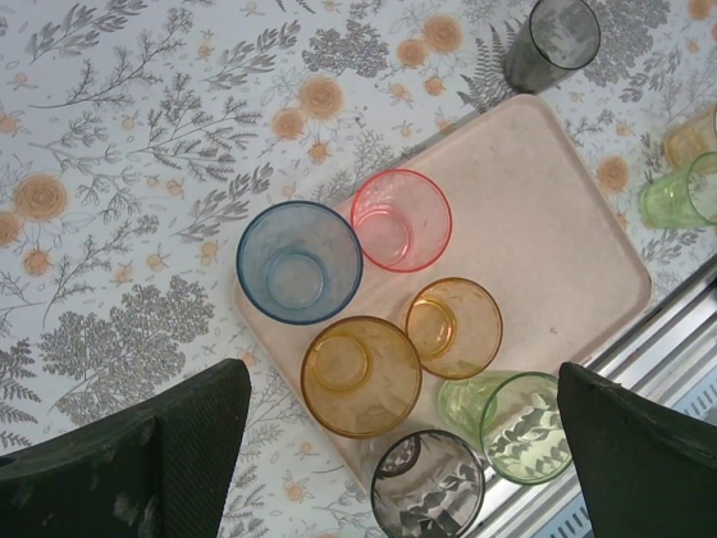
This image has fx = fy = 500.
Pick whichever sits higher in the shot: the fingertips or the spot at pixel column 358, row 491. In the shot, the fingertips appear higher than the spot at pixel column 358, row 491.
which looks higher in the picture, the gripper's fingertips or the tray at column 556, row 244 The tray at column 556, row 244 is higher in the picture.
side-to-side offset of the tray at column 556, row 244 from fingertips Just about 16.3cm to the right.
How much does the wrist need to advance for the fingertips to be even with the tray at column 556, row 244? About 31.5cm along the axis.
